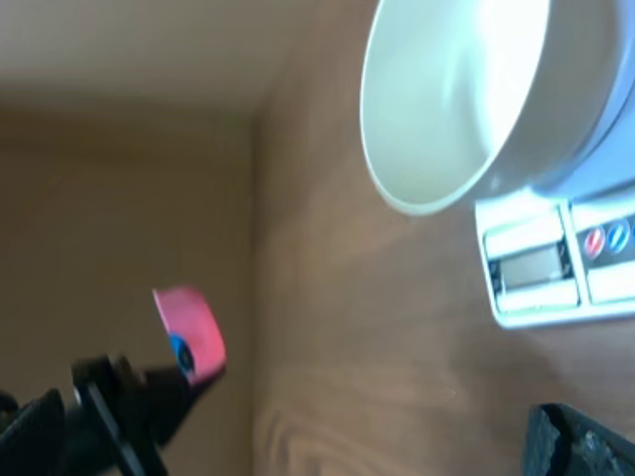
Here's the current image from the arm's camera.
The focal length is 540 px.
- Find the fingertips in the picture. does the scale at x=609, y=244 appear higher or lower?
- Higher.
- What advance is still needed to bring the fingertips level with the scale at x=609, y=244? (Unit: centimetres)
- 17.2 cm.
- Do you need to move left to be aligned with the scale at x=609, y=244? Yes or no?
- No.
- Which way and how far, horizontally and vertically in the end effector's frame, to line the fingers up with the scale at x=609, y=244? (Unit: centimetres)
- Right 15.4 cm and down 4.8 cm.
